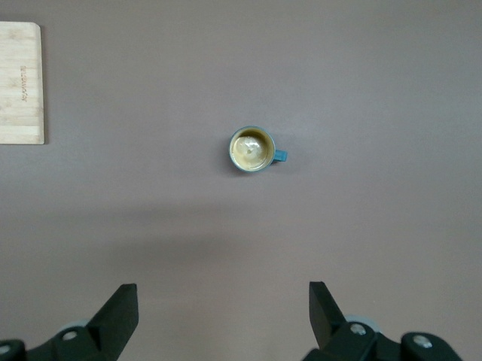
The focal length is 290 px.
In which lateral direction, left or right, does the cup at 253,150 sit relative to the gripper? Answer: right
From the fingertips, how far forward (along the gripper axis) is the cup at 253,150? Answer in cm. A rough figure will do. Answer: 43
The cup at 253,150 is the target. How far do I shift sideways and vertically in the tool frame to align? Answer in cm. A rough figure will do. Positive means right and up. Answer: [4, 7]
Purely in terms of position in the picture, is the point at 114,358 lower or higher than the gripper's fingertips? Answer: lower
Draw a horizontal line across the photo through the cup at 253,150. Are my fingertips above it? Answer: no
